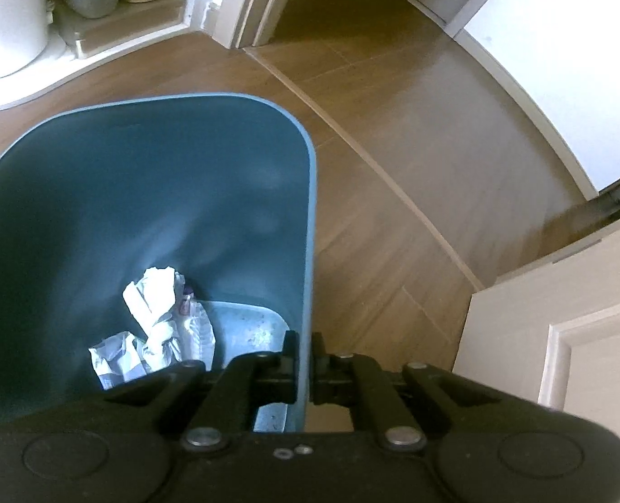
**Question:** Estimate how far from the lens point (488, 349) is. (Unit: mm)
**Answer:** 538

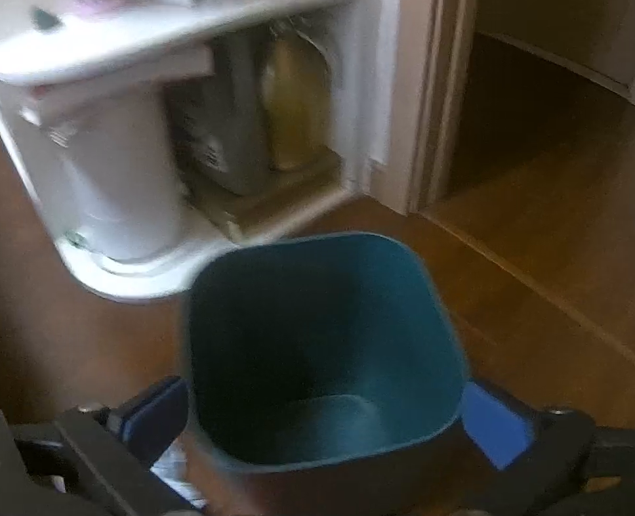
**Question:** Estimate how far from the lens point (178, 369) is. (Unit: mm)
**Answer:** 751

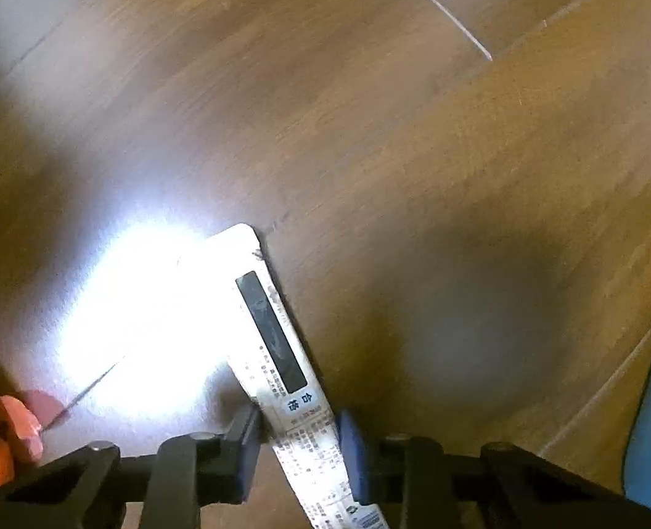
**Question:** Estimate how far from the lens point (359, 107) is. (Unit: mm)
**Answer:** 156

